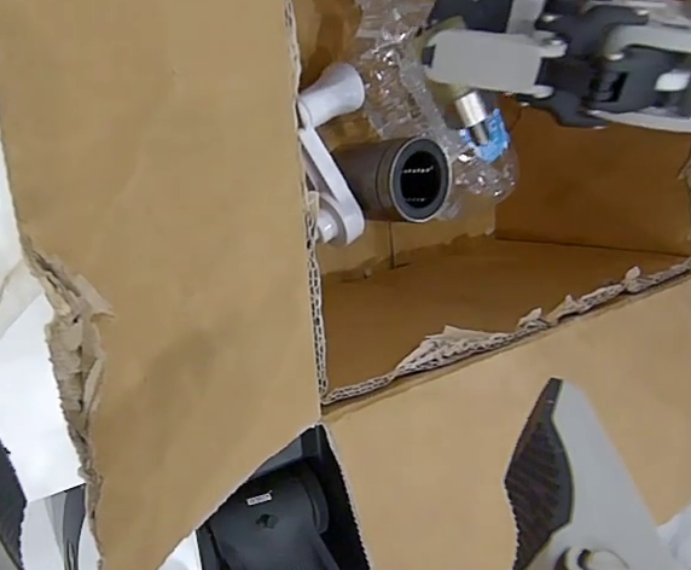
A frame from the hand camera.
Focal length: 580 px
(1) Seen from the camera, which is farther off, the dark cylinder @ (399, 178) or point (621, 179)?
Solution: point (621, 179)
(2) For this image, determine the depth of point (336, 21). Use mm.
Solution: 397 millimetres
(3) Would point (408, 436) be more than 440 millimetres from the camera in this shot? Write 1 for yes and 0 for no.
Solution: 0
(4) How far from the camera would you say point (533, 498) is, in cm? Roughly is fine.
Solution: 10 centimetres
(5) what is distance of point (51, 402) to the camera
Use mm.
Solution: 314 millimetres
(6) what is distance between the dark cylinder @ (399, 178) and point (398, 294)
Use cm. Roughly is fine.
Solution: 7 centimetres
